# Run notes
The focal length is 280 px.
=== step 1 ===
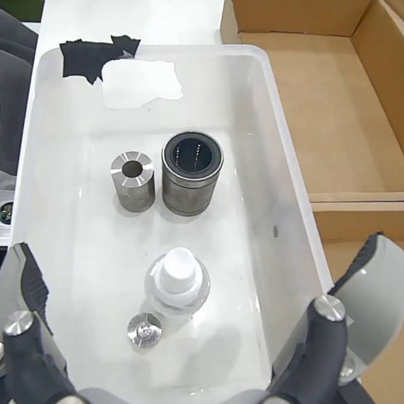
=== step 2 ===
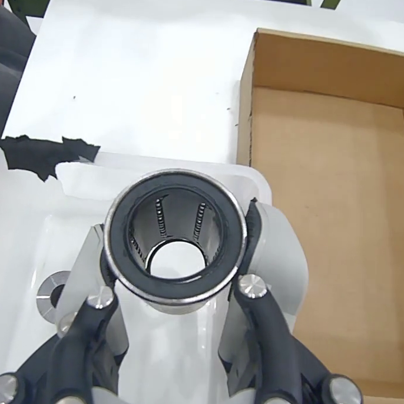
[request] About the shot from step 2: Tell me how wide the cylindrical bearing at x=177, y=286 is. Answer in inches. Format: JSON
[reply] {"answer_in": 2.1}
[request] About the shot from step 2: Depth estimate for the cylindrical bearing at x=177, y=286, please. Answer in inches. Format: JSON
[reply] {"answer_in": 3.9}
